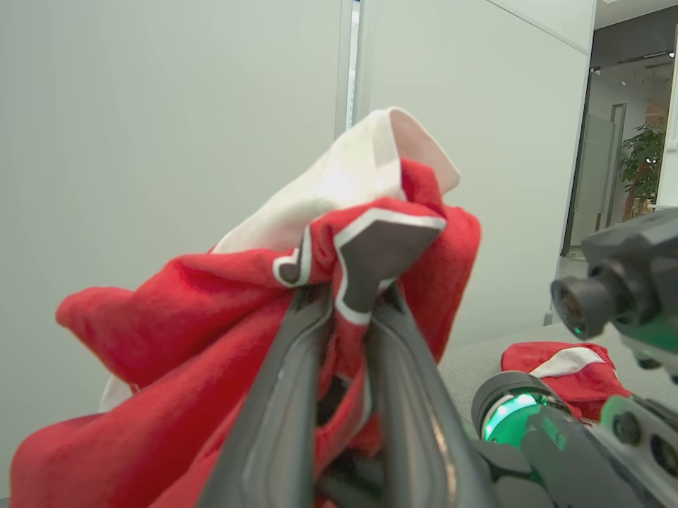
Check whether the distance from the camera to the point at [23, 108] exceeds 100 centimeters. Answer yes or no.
No.
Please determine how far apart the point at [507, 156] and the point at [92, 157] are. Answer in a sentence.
I'd say 108.9 centimeters.
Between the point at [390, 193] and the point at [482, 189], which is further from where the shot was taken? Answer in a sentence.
The farther one is the point at [482, 189].
